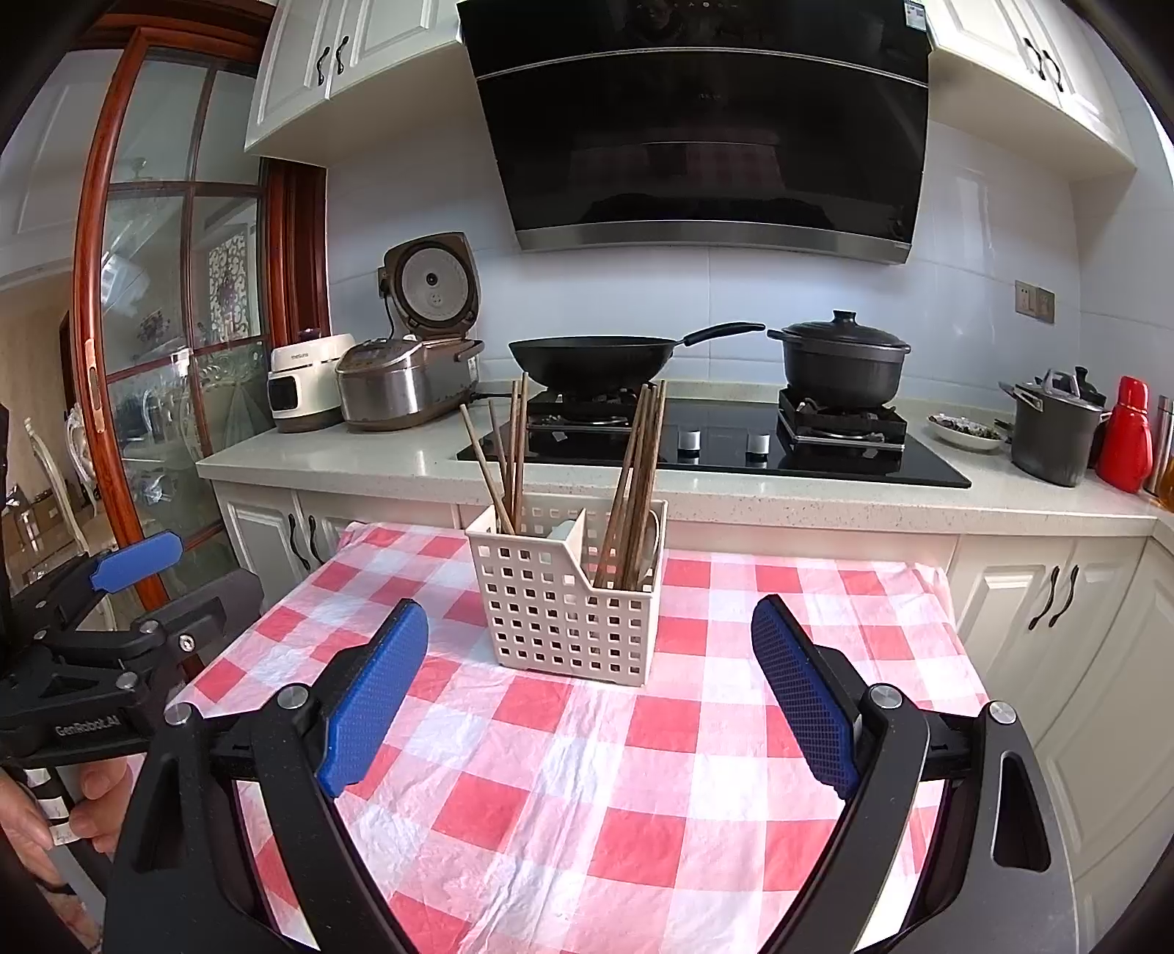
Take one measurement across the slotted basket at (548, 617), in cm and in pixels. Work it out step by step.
True size ≈ 15.9 cm
Opposite edges: (555, 673), (568, 496)
Size in pixels = sqrt((568 - 555)^2 + (673 - 496)^2) = 177 px
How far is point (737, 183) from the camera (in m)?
0.73
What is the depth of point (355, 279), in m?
1.17
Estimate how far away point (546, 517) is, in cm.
41.0
